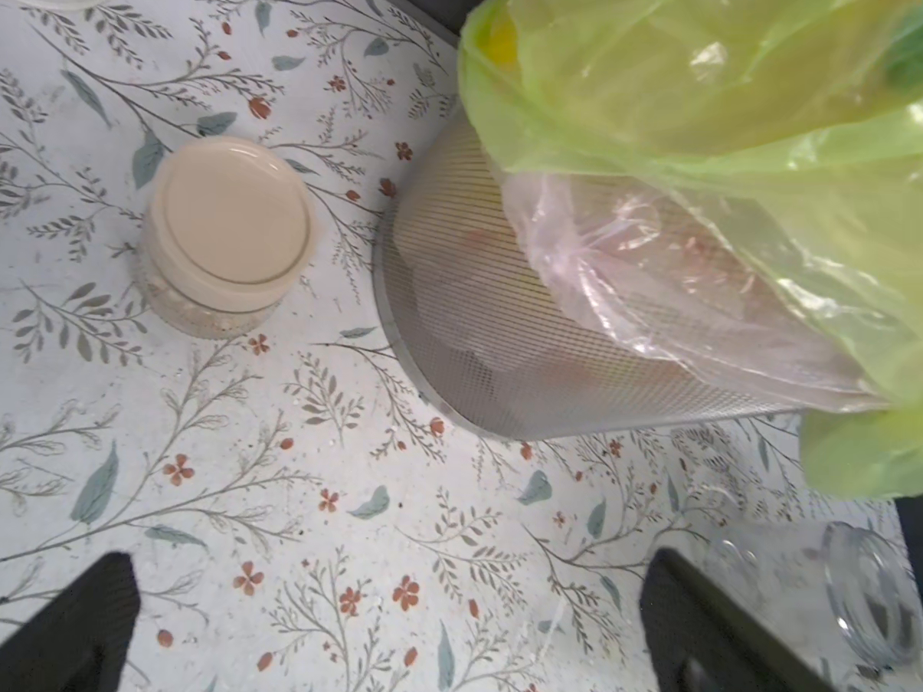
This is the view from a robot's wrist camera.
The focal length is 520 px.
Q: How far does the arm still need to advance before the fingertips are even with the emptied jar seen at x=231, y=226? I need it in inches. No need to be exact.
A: Around 6 in
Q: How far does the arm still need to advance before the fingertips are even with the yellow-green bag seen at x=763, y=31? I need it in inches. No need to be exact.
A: Around 3 in
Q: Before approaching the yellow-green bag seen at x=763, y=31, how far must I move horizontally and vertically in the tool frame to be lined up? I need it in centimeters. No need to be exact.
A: Right: 9 cm, then up: 8 cm
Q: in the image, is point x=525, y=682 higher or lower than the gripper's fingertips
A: Lower
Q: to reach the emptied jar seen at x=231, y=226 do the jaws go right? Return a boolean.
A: False
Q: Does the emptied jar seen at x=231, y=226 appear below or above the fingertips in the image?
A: Above
